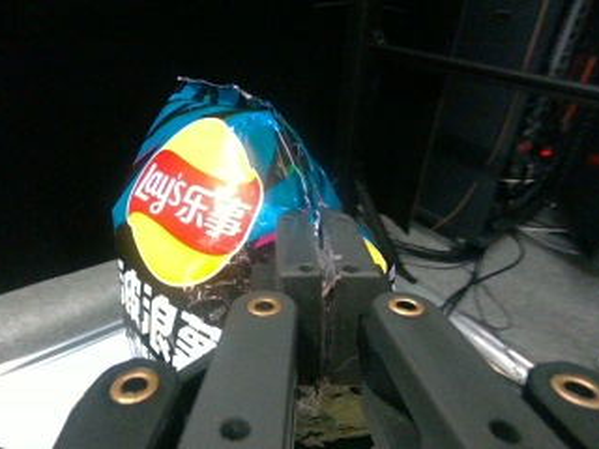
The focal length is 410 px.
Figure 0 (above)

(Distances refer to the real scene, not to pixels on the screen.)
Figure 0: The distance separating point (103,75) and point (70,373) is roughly twenty-five inches.
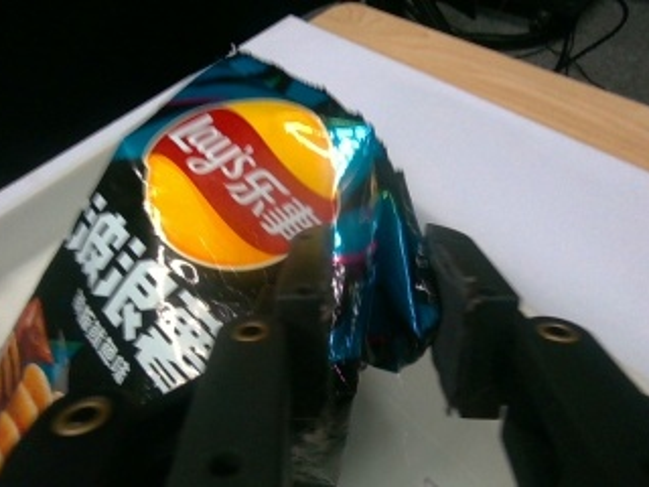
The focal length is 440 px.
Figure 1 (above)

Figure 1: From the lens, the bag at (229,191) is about five inches away.
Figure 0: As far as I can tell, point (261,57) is forty-two inches from the camera.
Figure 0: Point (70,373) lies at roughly seventeen inches from the camera.
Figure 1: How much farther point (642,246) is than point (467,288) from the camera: six inches.
